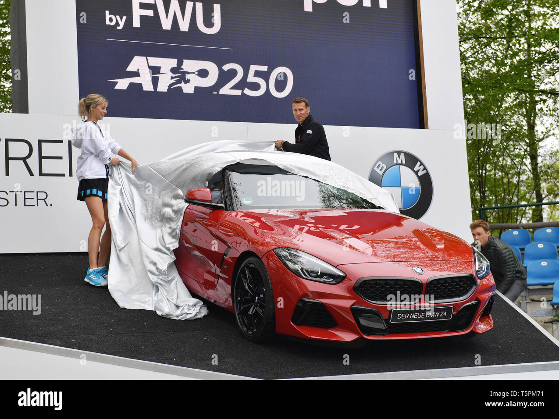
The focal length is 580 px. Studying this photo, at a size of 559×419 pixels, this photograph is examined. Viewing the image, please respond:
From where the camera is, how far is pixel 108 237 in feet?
20.2

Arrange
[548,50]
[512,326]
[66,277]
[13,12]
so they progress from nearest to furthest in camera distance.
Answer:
[512,326] → [66,277] → [13,12] → [548,50]

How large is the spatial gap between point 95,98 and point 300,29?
4776 mm

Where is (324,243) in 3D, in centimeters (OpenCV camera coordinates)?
(32, 24, 418)

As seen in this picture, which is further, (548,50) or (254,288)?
(548,50)

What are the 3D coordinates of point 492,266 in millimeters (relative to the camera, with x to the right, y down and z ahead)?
(2836, 763, 7746)

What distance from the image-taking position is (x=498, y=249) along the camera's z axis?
7.62 m

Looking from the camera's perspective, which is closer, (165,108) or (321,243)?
(321,243)

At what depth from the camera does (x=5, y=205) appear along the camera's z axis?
305 inches

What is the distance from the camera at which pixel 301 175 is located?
5.67 metres

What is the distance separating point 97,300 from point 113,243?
0.66 meters

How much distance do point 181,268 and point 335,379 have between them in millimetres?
2556

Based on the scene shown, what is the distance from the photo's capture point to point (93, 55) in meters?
8.52

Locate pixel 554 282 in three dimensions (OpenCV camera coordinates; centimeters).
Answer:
(436, 116, 922)

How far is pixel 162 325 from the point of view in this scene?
4924 mm

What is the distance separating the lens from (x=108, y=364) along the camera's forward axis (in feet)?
11.9

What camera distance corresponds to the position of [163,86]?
29.0 feet

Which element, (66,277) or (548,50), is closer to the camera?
(66,277)

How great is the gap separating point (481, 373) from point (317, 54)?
22.9 feet

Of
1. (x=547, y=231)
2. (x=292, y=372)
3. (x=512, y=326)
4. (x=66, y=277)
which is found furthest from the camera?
(x=547, y=231)

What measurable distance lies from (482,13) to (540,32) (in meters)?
2.31

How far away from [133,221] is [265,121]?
383cm

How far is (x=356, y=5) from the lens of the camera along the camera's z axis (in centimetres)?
1002
